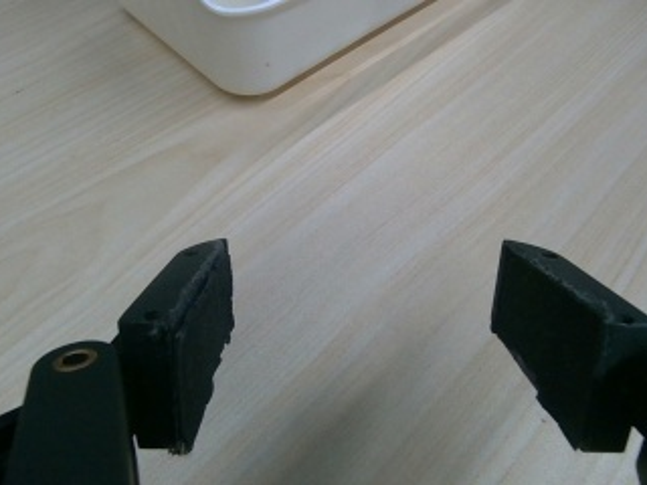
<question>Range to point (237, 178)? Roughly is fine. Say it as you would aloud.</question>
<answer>nineteen centimetres</answer>
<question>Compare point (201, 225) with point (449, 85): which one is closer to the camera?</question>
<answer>point (201, 225)</answer>
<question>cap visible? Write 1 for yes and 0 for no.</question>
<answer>0</answer>
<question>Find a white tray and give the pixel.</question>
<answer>(251, 61)</answer>
